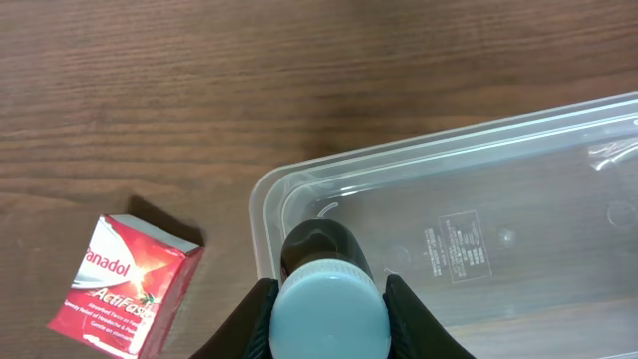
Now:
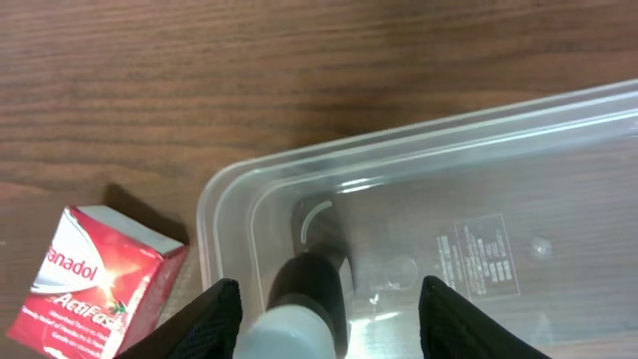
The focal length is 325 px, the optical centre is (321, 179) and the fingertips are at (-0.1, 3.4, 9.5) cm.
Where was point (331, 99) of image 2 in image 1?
[322, 122]
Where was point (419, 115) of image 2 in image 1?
[395, 134]
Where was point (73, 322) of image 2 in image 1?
[109, 312]
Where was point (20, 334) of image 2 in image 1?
[61, 325]
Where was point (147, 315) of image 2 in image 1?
[170, 306]
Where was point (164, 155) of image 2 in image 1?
[181, 170]
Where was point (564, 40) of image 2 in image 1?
[506, 75]
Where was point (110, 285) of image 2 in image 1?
[140, 280]
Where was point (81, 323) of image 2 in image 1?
[115, 313]
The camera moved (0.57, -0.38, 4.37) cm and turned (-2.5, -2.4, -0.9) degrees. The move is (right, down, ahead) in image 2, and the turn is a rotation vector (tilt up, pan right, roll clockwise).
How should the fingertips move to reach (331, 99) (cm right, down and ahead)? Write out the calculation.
In image 1: (322, 122)
Lens distortion: small
With the camera's turn undone = (322, 122) rotated by (2.5, 2.4, 0.9) degrees = (337, 107)
Shift in y = 107 - 99 = 8 px, too small to triangulate
Depth by eye ≈ 21.5 cm
Right of the camera = (x - centre x) * depth / focal length = (331 - 321) * 21.5 / 325 = 0.7 cm
Down from the camera = (y - centre y) * depth / focal length = (99 - 179) * 21.5 / 325 = -5.3 cm
From the fingertips = (right, down, depth) - fingertips = (0.7, -5.3, 21.5) - (-0.1, 3.4, 9.5) = (0.8, -8.7, 12.0) cm
Would closing now pinch that exact spot? no
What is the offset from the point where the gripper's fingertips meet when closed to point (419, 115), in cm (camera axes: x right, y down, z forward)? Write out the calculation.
In image 1: (395, 134)
Lens distortion: small
With the camera's turn undone = (395, 134) rotated by (2.5, 2.4, 0.9) degrees = (411, 120)
Shift in x = 411 - 419 = -8 px, too small to triangulate
Depth by eye ≈ 20.8 cm
Right of the camera = (x - centre x) * depth / focal length = (419 - 321) * 20.8 / 325 = 6.3 cm
Down from the camera = (y - centre y) * depth / focal length = (115 - 179) * 20.8 / 325 = -4.1 cm
From the fingertips = (right, down, depth) - fingertips = (6.3, -4.1, 20.8) - (-0.1, 3.4, 9.5) = (6.4, -7.5, 11.3) cm
Would closing now pinch that exact spot? no
